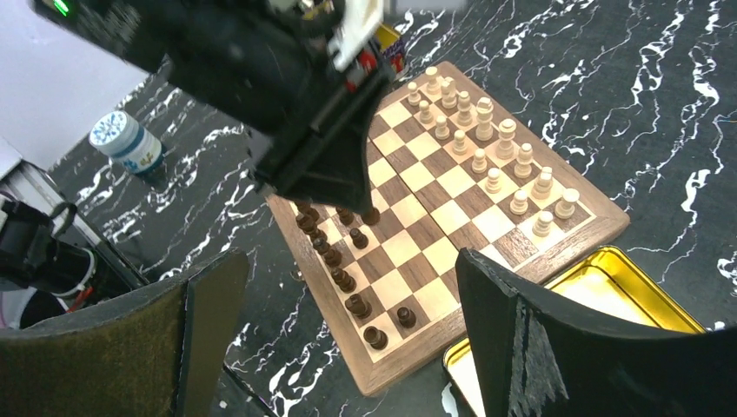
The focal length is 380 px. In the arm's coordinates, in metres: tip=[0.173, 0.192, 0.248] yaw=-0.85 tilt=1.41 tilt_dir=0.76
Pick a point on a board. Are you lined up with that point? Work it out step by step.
Board: pixel (443, 217)
Spot straight below the gripper: (425, 350)
Offset right in the image ≈ 0.030 m
Offset up in the image ≈ 0.124 m
Image right, in the arm's axes = (cos(yaw), sin(yaw)) = (cos(-0.85), sin(-0.85)) = (0.660, -0.751)
Image up, in the arm's axes = (-sin(yaw), cos(yaw)) = (0.751, 0.660)
Move = offset right × image right + offset up × image up = 0.030 × (0.660, -0.751) + 0.124 × (0.751, 0.660) = (0.113, 0.059) m
New position = tip + move = (0.173, 0.192) + (0.113, 0.059) = (0.286, 0.251) m
Length of the move = √(0.113² + 0.059²) = 0.127 m
Lined up (within 0.02 m)? 0.127 ≥ 0.02, so no
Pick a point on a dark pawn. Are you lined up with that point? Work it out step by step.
Dark pawn: pixel (359, 238)
Spot straight below the gripper: (425, 350)
Offset right in the image ≈ -0.054 m
Offset up in the image ≈ 0.106 m
Image right, in the arm's axes = (cos(yaw), sin(yaw)) = (cos(-0.85), sin(-0.85)) = (0.660, -0.751)
Image up, in the arm's axes = (-sin(yaw), cos(yaw)) = (0.751, 0.660)
Move = offset right × image right + offset up × image up = -0.054 × (0.660, -0.751) + 0.106 × (0.751, 0.660) = (0.044, 0.111) m
New position = tip + move = (0.173, 0.192) + (0.044, 0.111) = (0.217, 0.303) m
Length of the move = √(0.044² + 0.111²) = 0.119 m
Lined up (within 0.02 m)? 0.119 ≥ 0.02, so no
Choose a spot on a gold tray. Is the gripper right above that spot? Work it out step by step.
Gold tray: pixel (605, 282)
Spot straight below the gripper: (425, 350)
Offset right in the image ≈ 0.162 m
Offset up in the image ≈ 0.049 m
Image right, in the arm's axes = (cos(yaw), sin(yaw)) = (cos(-0.85), sin(-0.85)) = (0.660, -0.751)
Image up, in the arm's axes = (-sin(yaw), cos(yaw)) = (0.751, 0.660)
Move = offset right × image right + offset up × image up = 0.162 × (0.660, -0.751) + 0.049 × (0.751, 0.660) = (0.144, -0.089) m
New position = tip + move = (0.173, 0.192) + (0.144, -0.089) = (0.317, 0.103) m
Length of the move = √(0.144² + (-0.089)²) = 0.169 m
Lined up (within 0.02 m)? 0.169 ≥ 0.02, so no
